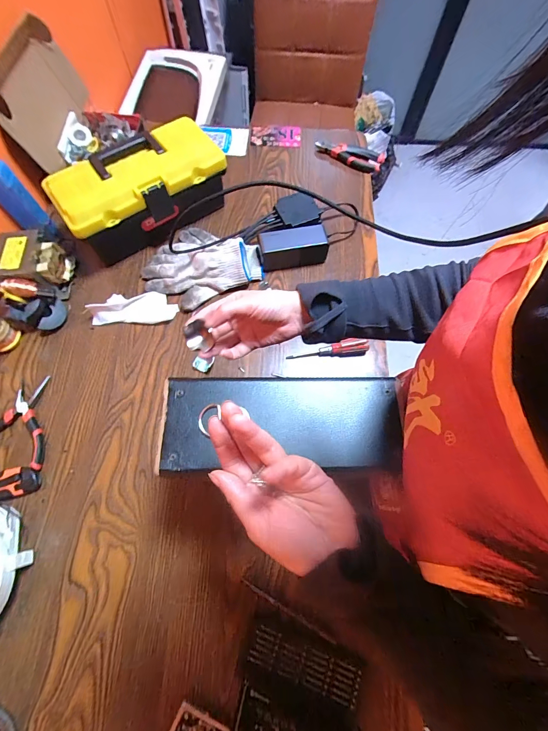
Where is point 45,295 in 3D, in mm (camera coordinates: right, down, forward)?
(-383, -116, 534)

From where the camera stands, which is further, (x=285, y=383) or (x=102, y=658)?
(x=102, y=658)

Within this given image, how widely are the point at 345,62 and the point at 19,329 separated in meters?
1.33

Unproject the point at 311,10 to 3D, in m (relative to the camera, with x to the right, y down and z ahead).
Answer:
(0.108, -1.005, 0.903)

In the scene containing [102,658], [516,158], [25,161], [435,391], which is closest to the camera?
[435,391]

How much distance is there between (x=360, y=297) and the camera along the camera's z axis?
34.4 centimetres

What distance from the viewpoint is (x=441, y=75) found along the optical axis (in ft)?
4.88

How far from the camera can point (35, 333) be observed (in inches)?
21.58

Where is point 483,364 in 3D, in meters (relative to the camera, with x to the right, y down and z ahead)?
(0.112, 0.000, 0.170)

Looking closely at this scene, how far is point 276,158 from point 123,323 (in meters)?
0.51

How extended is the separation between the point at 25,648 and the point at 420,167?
2190mm

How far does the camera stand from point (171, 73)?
3.141 feet

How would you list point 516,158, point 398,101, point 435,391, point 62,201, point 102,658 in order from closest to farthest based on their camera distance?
point 435,391
point 102,658
point 62,201
point 398,101
point 516,158

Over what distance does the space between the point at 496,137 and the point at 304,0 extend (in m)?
1.32

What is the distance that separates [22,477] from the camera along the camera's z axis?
0.45m

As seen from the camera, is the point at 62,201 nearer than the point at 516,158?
Yes

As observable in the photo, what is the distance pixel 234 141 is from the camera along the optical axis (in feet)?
2.44

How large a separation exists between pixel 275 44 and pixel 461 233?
1313mm

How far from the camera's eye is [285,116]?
1205 millimetres

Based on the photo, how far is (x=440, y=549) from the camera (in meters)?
0.19

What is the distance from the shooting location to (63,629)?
1.303ft

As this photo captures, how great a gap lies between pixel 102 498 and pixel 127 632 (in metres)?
0.17

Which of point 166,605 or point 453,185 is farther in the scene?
point 453,185
